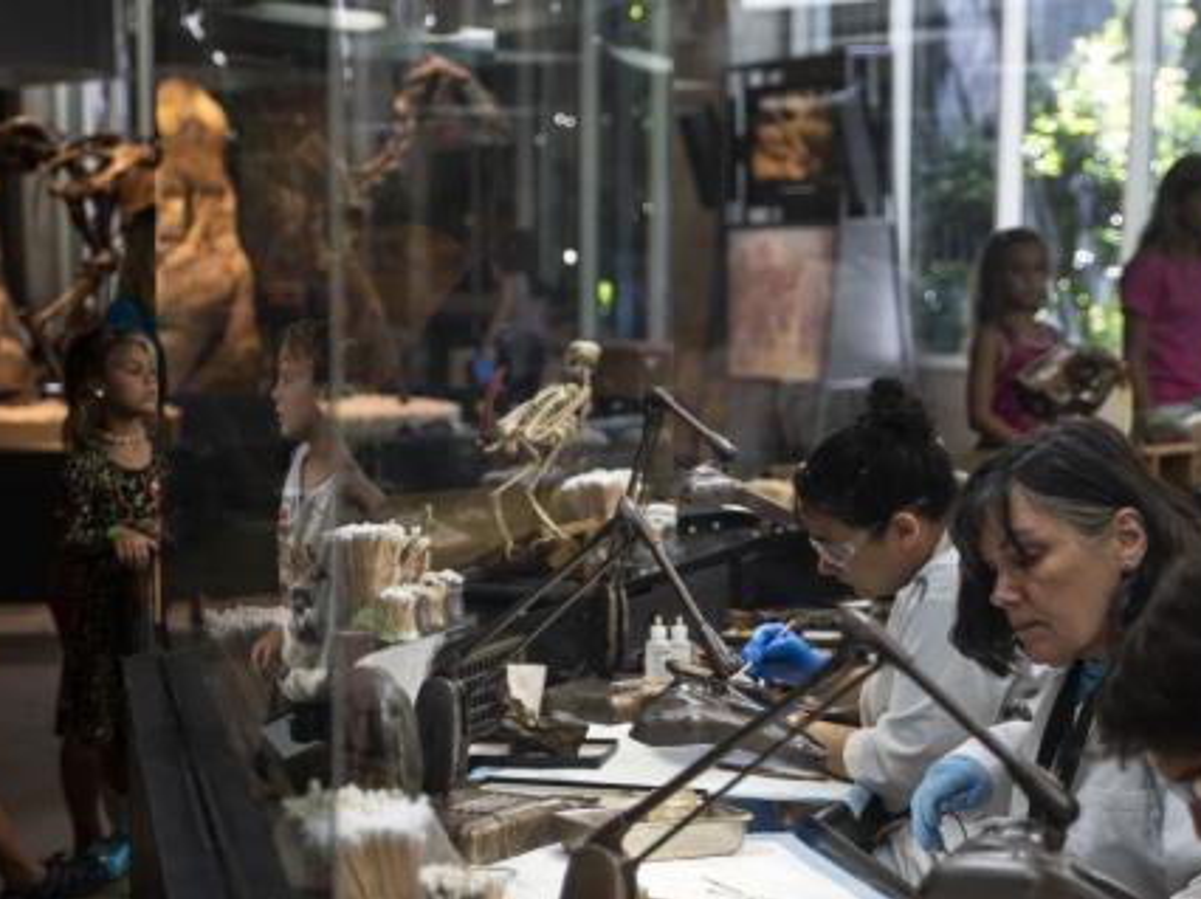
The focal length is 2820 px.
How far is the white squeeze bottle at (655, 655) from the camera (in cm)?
516.0
